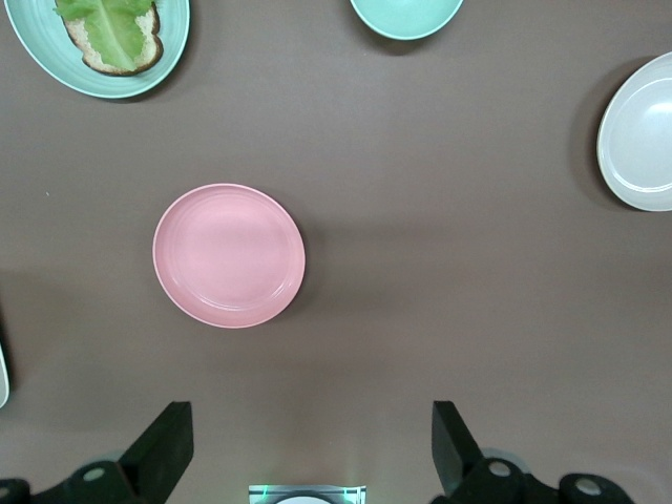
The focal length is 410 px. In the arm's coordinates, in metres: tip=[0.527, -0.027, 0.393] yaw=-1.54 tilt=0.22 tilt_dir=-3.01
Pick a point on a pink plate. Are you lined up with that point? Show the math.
Pink plate: pixel (229, 255)
Spot straight below the gripper: (324, 213)
Gap right in the picture ≈ -0.131 m
Gap up in the picture ≈ -0.054 m
Picture right, in the arm's axes = (cos(yaw), sin(yaw)) = (cos(-1.54), sin(-1.54)) = (0.031, -1.000)
Picture up, in the arm's axes = (-sin(yaw), cos(yaw)) = (1.000, 0.031)
Move = gap right * picture right + gap up * picture up = -0.131 * (0.031, -1.000) + (-0.054) * (1.000, 0.031) = (-0.058, 0.129) m
Goal = tip + move = (0.527, -0.027) + (-0.058, 0.129) = (0.469, 0.102) m
Distance to move = sqrt((-0.058)^2 + 0.129^2) = 0.141 m
Lined up (within 0.02 m)? 0.141 >= 0.02, so no
